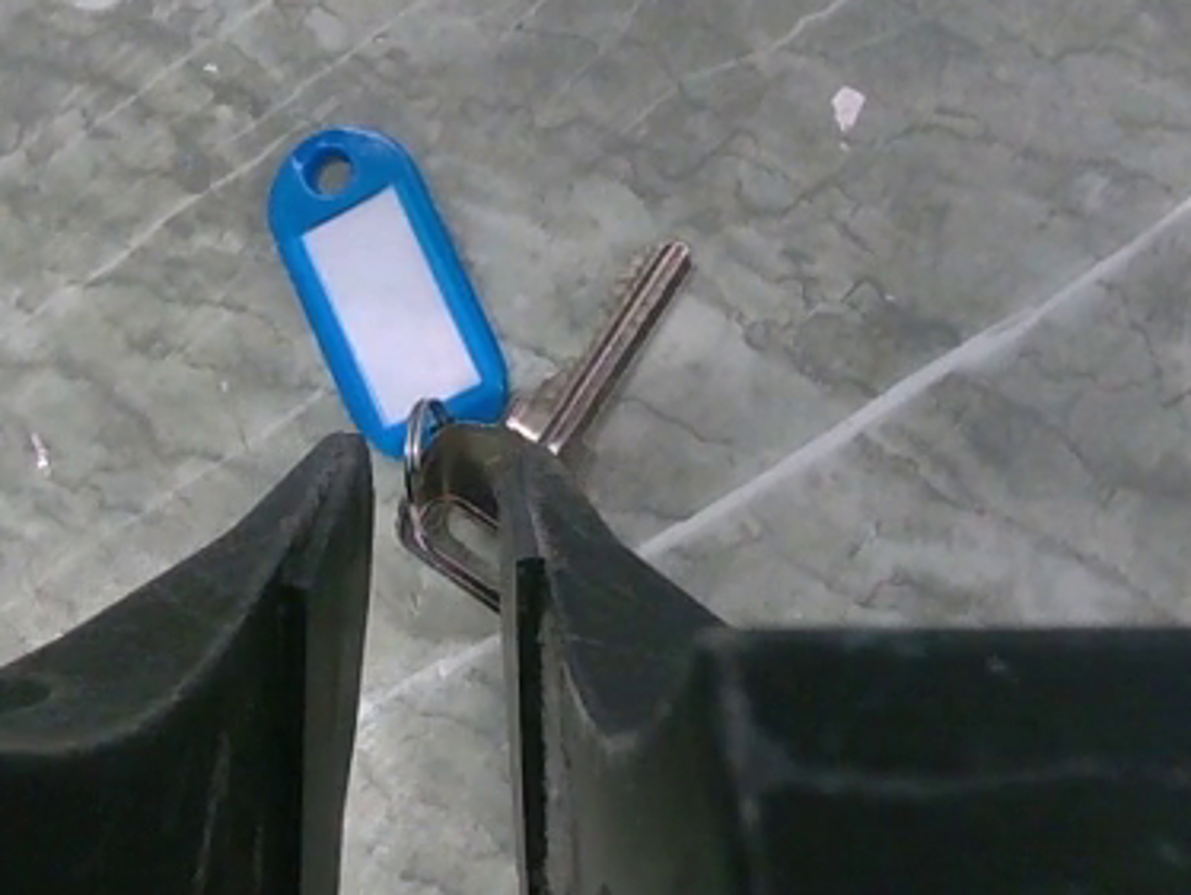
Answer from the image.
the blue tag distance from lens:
16.8 cm
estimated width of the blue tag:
2.2 cm
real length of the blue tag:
4.0 cm
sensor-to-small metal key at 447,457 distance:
16.5 cm
